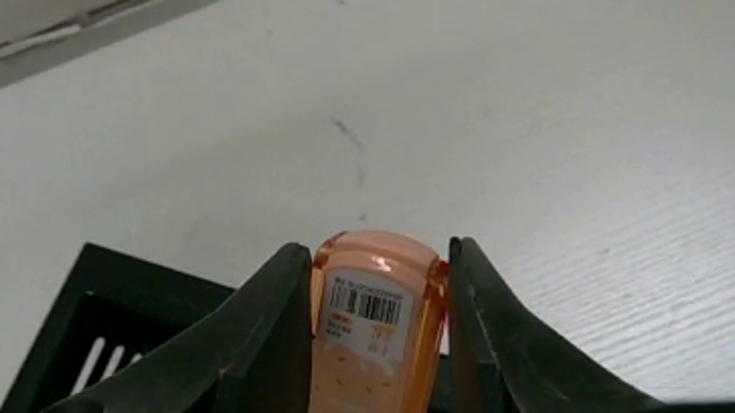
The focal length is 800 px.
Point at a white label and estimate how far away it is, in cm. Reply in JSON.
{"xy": [369, 310], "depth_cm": 14.3}
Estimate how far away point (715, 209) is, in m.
0.364
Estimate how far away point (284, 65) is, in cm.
45.3
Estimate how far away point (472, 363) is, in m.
0.088
